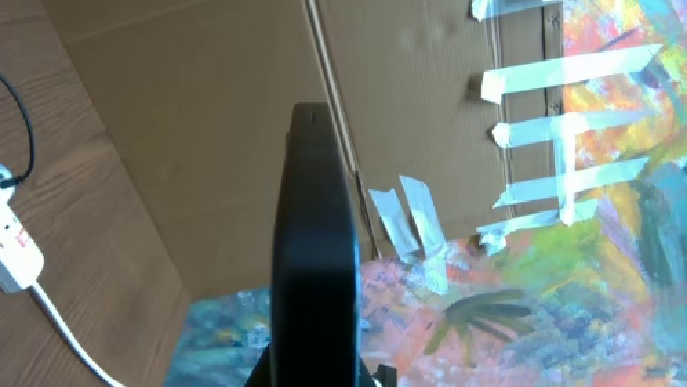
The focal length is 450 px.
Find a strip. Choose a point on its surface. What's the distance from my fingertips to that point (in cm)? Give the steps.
Where the fingertips would meet: pixel (315, 366), depth ≈ 9.5 cm
Strip: pixel (574, 68), depth ≈ 85.5 cm
Forward = object depth − fingertip depth = 85.5 − 9.5 = 76.0 cm
Right of the fingertips ≈ 49.2 cm
Down from the fingertips ≈ -30.0 cm
Distance = √(forward² + right² + down²) = √(76.0² + 49.2² + (-30.0)²) = 95.4 cm
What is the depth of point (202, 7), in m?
0.78
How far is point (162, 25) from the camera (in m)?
0.80
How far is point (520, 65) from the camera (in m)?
0.85
